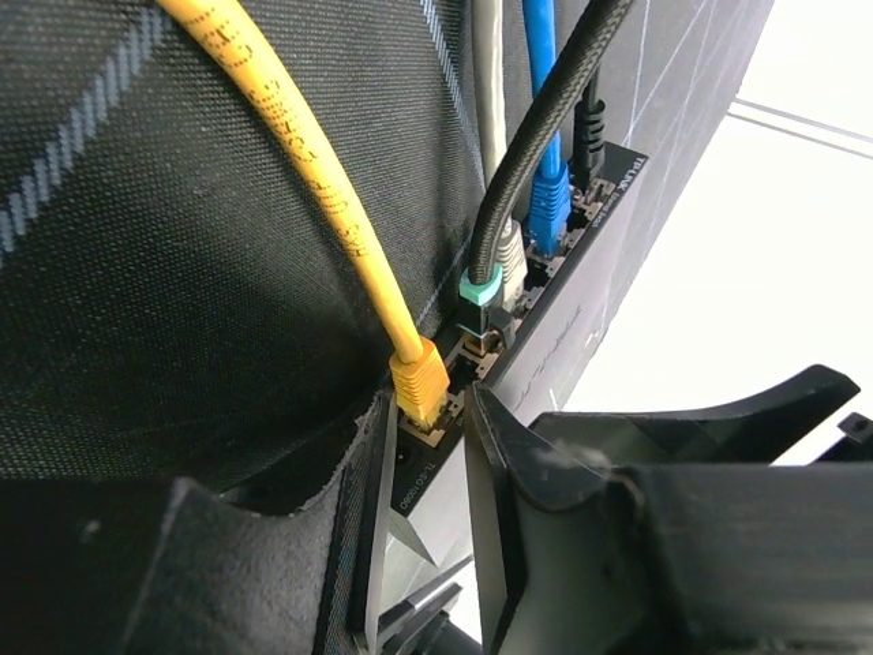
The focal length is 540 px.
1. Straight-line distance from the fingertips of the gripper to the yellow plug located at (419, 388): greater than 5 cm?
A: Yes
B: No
B
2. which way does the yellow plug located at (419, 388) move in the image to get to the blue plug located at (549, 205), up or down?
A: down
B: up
B
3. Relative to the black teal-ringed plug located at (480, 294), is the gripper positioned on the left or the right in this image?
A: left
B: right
A
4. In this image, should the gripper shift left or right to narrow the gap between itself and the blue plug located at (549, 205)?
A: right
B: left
A
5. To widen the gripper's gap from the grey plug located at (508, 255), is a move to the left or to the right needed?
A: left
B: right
A
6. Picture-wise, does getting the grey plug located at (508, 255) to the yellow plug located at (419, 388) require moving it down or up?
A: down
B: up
A
